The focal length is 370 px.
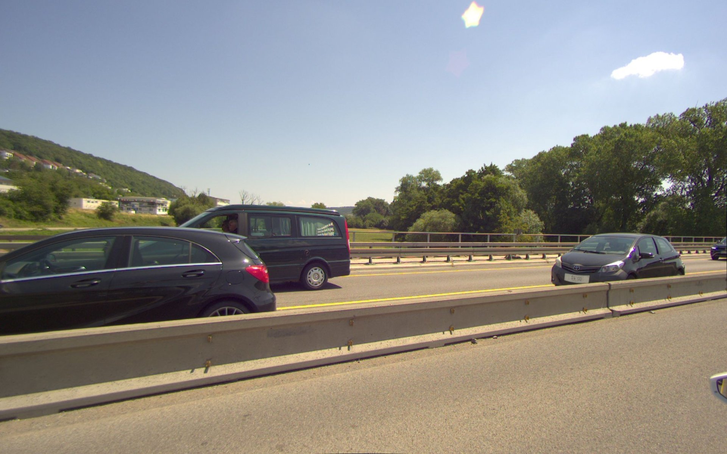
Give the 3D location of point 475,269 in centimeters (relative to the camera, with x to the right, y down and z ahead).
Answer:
(390, 137, 1332)

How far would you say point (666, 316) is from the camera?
22.1ft

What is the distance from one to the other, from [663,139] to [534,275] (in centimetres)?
6798

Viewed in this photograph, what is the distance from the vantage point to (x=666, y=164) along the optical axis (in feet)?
214

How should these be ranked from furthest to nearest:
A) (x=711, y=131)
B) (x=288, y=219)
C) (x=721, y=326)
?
1. (x=711, y=131)
2. (x=288, y=219)
3. (x=721, y=326)

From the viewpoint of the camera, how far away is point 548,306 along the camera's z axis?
606 cm

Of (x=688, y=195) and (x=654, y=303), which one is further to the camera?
(x=688, y=195)

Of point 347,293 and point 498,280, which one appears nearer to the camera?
point 347,293

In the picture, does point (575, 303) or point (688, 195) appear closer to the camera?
point (575, 303)

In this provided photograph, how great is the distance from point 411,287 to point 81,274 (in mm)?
6866

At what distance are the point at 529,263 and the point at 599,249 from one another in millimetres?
6601

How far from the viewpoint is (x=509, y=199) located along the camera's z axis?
7719cm

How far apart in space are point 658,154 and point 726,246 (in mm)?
48583

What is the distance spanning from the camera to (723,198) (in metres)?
55.1

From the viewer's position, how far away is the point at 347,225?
30.7 feet

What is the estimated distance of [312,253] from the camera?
28.9 ft

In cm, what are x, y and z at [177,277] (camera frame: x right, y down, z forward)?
(-202, 50, 399)

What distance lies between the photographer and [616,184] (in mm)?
79885

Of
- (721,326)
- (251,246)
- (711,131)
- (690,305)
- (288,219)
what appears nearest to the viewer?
(251,246)

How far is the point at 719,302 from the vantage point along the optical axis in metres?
8.05

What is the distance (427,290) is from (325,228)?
9.33 feet

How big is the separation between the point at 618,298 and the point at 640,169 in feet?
292

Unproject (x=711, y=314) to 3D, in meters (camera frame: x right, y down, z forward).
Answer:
(6.43, 1.53, 6.95)
